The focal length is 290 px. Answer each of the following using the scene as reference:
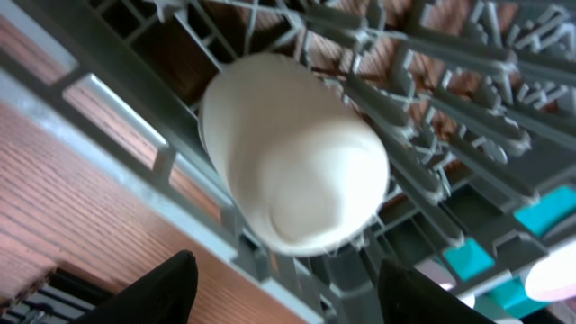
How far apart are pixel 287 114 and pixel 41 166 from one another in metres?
0.215

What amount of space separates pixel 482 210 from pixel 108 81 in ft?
0.947

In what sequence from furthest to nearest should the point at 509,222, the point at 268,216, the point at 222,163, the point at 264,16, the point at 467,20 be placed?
the point at 509,222 > the point at 467,20 > the point at 264,16 > the point at 222,163 > the point at 268,216

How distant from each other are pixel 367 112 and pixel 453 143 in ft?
0.390

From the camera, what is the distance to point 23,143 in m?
0.201

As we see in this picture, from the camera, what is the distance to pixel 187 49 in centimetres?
17.6

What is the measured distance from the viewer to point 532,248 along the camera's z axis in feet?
0.704

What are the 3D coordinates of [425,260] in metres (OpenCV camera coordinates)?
(0.118, 0.085, 0.251)

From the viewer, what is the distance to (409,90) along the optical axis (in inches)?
7.88

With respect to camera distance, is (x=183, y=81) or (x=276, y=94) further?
(x=183, y=81)

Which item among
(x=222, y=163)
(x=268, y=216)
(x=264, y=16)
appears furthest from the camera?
(x=264, y=16)

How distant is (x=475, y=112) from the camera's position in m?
0.184

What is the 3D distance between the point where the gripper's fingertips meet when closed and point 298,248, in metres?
0.008

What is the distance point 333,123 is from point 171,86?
131 millimetres

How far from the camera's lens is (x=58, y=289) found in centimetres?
25.8

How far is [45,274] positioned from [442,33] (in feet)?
1.223

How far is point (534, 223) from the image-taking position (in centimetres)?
35.6

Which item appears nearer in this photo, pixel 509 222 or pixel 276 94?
pixel 276 94

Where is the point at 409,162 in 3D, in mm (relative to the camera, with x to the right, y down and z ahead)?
(79, 0, 191)

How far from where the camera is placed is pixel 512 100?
23.6cm

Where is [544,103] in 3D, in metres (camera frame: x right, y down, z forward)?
(0.214, -0.050, 0.243)

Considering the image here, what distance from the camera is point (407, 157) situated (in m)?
0.194

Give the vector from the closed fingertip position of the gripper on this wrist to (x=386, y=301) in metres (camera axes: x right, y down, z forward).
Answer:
(0.031, 0.009, -0.007)

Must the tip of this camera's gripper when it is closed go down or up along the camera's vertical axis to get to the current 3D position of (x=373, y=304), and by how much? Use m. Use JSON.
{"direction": "down", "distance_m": 0.092}

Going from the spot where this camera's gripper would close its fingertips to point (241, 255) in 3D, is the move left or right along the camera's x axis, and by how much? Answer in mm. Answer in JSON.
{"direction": "left", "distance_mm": 25}

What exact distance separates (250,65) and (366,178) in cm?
7.6

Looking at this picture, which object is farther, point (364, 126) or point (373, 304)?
point (373, 304)
